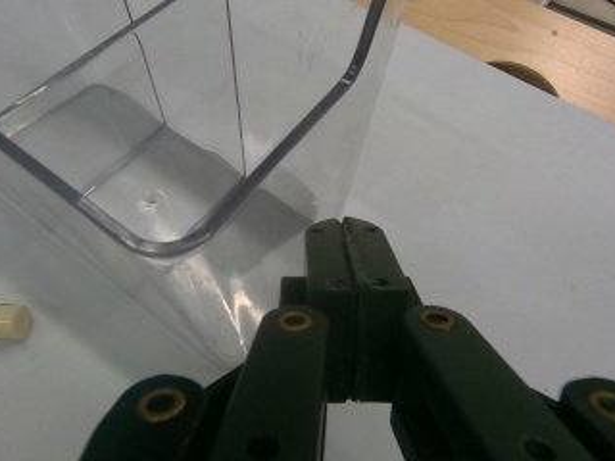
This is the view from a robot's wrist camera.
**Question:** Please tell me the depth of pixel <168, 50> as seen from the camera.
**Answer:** The camera is 189mm from pixel <168, 50>.

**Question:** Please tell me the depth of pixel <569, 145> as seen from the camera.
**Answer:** The camera is 180mm from pixel <569, 145>.

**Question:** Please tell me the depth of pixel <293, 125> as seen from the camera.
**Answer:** The camera is 174mm from pixel <293, 125>.

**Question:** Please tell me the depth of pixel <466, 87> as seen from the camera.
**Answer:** The camera is 191mm from pixel <466, 87>.

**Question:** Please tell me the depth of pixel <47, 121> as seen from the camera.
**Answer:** The camera is 166mm from pixel <47, 121>.

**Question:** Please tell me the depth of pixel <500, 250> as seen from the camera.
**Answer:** The camera is 154mm from pixel <500, 250>.

